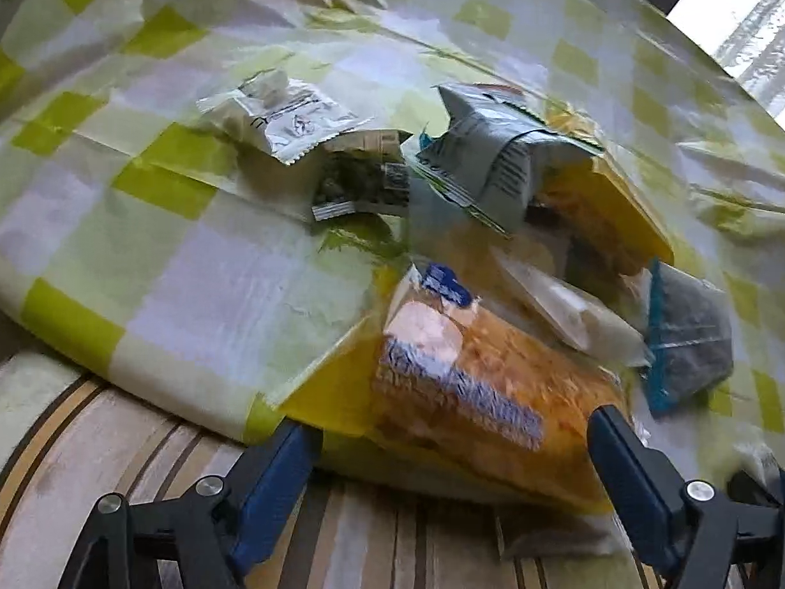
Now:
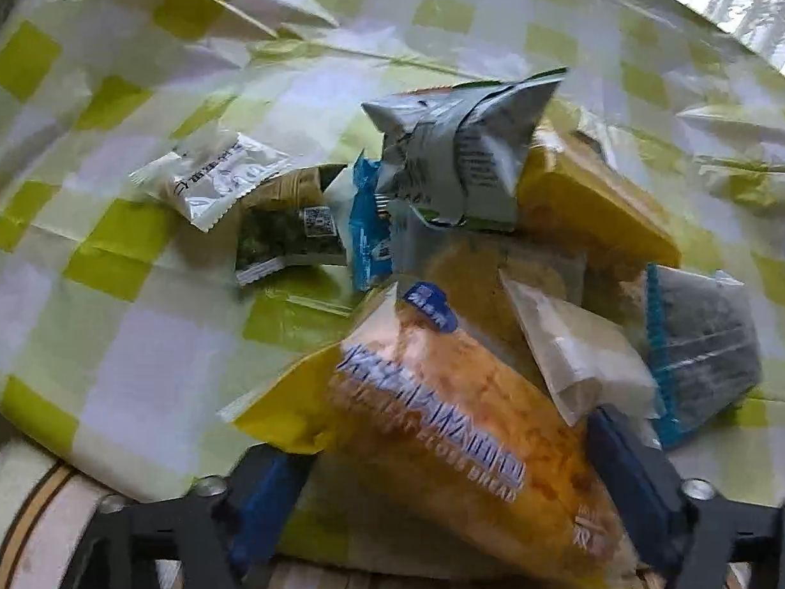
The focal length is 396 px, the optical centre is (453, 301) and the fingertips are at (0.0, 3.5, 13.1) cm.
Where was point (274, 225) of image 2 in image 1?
[355, 172]
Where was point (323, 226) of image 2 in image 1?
[401, 181]
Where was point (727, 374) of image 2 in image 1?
[706, 360]
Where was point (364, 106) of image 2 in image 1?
[437, 87]
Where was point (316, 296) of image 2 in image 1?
[379, 242]
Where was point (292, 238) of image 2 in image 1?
[369, 187]
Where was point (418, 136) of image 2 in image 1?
[484, 125]
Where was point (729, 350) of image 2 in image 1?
[709, 341]
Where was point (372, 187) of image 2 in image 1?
[427, 160]
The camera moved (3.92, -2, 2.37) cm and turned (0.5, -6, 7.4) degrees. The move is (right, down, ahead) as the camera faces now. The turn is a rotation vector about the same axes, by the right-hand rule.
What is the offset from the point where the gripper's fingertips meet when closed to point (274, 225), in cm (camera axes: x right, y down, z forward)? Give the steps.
In image 1: (355, 172)
Lens distortion: too large to triangulate
Depth ≈ 14.7 cm
Right of the camera ≈ -7.3 cm
Down from the camera ≈ -3.1 cm
Offset = (right, down, depth) - fingertips = (-7.3, -3.1, 14.7) - (0.0, 3.5, 13.1) = (-7.3, -6.6, 1.6) cm
Between the fingers? no
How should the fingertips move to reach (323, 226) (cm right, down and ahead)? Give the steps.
In image 1: (401, 181)
Lens distortion: small
With the camera's turn undone = (401, 181) rotated by (-0.5, 6, -7.4) degrees = (428, 191)
Parallax in x = 428 - 323 = 105 px
Pixels from centre = 428 - 453 = -25 px
Depth = (focal length * move right - pixels from centre * move ahead) / parallax = (396 * 3.92 - (-25) * 2.37) / 105 = (1552.32 - (-59.25)) / 105 = 1611.57 / 105 = 15.3 cm
Right of the camera ≈ -5.3 cm
Down from the camera ≈ -3.0 cm
Offset = (right, down, depth) - fingertips = (-5.3, -3.0, 15.3) - (0.0, 3.5, 13.1) = (-5.3, -6.5, 2.2) cm
Between the fingers? no
